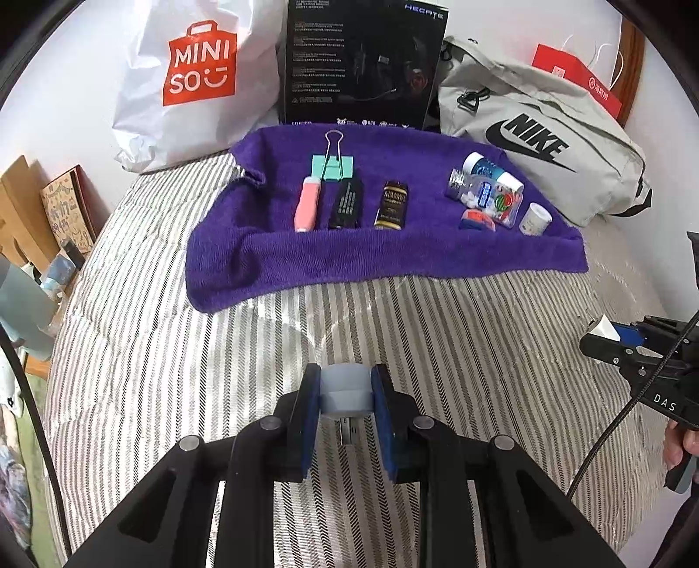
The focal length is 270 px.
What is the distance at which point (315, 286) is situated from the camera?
18.5 cm

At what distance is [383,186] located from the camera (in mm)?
250

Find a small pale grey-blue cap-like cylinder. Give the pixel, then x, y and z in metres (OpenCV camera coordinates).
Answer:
(345,388), at (0.000, 0.034, 0.104)

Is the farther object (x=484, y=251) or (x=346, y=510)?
(x=484, y=251)

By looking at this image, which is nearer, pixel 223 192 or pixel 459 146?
pixel 223 192

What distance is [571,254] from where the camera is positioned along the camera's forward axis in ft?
0.658

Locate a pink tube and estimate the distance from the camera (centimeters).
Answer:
(306,202), 20.9 centimeters

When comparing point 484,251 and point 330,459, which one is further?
point 484,251

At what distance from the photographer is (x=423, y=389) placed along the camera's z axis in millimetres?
149

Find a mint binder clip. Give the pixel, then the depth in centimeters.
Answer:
(333,164), 24.3 centimeters

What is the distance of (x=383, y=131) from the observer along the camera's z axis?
11.06 inches

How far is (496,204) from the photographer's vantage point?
22.6cm

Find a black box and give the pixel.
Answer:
[362,65]

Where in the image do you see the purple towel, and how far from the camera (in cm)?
(349,258), 17.2 cm

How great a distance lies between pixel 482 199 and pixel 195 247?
0.833ft

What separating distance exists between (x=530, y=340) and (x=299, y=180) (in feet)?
0.830

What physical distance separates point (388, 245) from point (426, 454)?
130 millimetres

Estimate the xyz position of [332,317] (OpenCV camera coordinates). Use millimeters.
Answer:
(-8, 9, 172)

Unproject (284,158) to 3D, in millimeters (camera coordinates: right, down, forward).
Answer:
(-68, -160, 261)

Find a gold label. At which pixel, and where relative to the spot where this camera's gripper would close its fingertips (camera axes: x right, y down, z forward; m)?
(392,205), offset (0.040, -0.119, 0.088)

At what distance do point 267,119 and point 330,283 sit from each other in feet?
0.913

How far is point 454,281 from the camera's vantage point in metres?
0.197

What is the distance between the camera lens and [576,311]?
0.193m
